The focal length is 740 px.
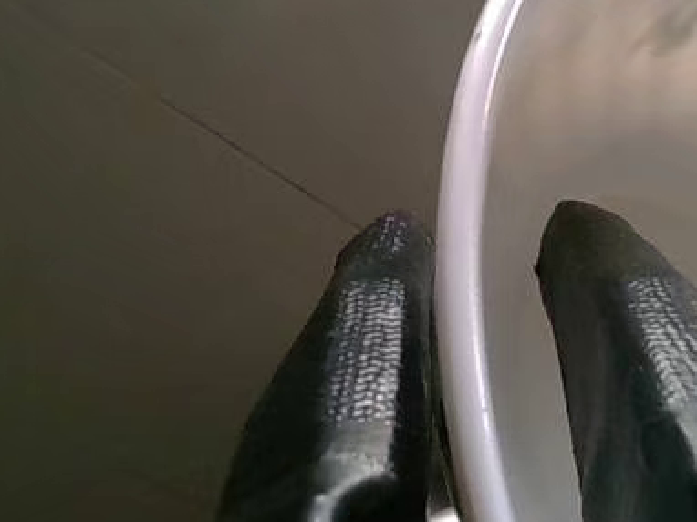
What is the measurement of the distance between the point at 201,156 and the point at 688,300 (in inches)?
11.32

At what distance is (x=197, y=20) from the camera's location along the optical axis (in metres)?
0.290

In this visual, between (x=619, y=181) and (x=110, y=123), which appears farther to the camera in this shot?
(x=110, y=123)

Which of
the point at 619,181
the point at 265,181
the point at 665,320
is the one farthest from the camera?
the point at 265,181

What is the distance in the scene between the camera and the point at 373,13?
0.909ft

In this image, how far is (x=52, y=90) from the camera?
32.2 cm

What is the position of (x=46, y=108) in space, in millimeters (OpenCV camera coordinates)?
(-130, -66, 329)

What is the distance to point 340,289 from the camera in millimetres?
76

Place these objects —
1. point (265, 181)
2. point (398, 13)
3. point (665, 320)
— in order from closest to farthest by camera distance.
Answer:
1. point (665, 320)
2. point (398, 13)
3. point (265, 181)

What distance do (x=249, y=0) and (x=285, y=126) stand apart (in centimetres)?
5.7

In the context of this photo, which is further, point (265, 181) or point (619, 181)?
point (265, 181)

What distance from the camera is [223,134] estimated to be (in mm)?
325

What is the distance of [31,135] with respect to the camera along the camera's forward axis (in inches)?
13.38

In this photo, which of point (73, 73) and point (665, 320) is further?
point (73, 73)

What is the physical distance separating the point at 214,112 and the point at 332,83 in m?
0.054

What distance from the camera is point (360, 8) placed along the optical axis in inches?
10.88

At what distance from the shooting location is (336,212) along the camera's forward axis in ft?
1.137

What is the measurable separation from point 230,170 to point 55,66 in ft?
0.273

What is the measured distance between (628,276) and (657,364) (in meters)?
0.012

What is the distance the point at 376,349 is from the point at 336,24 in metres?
0.237

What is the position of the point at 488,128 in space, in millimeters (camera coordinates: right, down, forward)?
(15, -15, 80)

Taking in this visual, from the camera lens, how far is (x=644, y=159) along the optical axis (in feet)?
0.474

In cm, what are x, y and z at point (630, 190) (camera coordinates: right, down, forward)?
(5.7, -1.4, 14.4)
